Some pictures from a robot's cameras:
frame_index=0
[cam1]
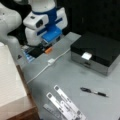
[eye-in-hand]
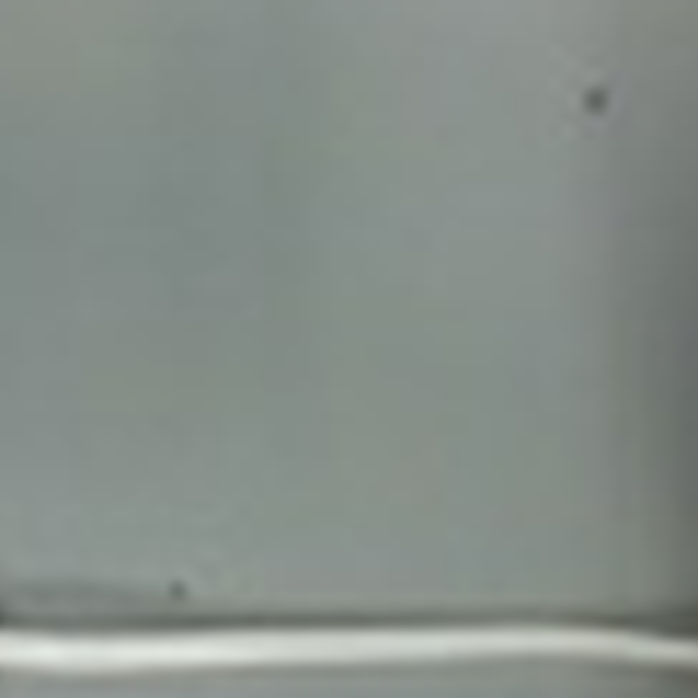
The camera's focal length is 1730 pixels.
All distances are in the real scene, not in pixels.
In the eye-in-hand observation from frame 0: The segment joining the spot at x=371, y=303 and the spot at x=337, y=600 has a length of 0.061 m.
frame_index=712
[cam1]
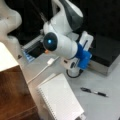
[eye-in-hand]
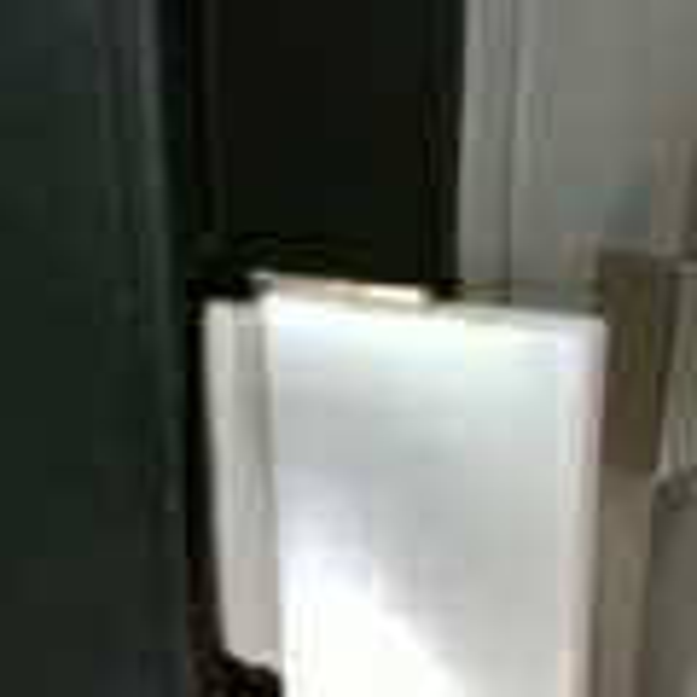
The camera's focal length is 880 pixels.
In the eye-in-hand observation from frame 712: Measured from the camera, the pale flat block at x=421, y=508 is 0.077 m away.
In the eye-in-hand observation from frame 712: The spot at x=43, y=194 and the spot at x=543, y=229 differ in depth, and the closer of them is the spot at x=43, y=194.
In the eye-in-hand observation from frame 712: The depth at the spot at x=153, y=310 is 0.089 m.
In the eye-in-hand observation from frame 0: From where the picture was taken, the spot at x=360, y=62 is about 0.318 m away.
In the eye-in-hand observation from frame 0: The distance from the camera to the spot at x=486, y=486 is 0.339 m.
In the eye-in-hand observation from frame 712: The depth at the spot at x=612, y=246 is 0.144 m.
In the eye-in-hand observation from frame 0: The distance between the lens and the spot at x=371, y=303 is 0.329 m.
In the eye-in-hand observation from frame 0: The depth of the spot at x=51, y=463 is 0.335 m.
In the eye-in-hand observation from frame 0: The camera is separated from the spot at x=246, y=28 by 0.315 m.
